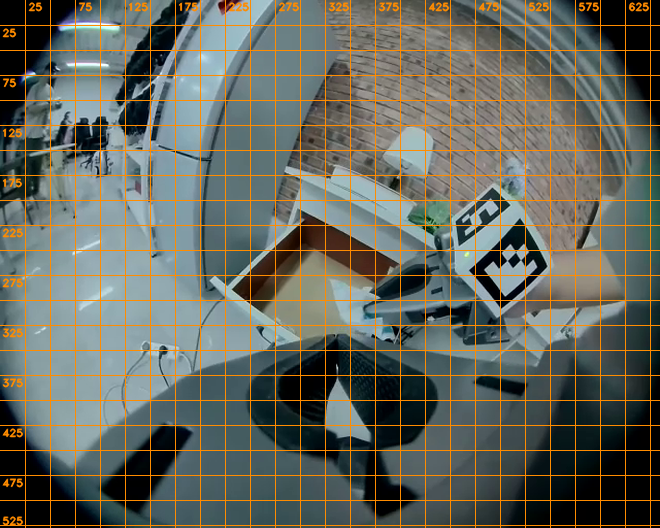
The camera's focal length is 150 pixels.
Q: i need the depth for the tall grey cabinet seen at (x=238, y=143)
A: About 45.8 cm
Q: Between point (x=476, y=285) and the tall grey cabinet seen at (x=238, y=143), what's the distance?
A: About 75.5 cm
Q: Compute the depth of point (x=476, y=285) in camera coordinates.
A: About 8.6 cm
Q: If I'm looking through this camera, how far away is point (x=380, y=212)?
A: About 28.5 cm
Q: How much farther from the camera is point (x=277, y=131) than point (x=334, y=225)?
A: About 21.1 cm
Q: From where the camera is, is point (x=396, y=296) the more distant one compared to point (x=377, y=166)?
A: No
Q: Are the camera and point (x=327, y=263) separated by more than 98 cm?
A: No
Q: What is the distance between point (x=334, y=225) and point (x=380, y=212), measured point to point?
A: About 12.8 cm
